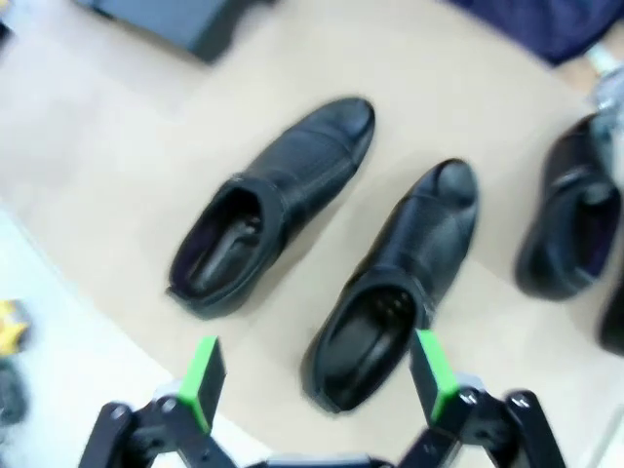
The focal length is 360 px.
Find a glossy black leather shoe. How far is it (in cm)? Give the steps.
Location: (391, 296)
Opposite edges: (360, 263), (434, 310)
Span in the image = √((434 − 360)² + (310 − 263)²) = 88 px
True span ≈ 7.1 cm
Depth = focal length × true span / span in the image = 360 × 7.1 / 88 = 29.0 cm
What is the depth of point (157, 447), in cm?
8.9
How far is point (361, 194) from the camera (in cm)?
36.1
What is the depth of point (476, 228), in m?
0.348
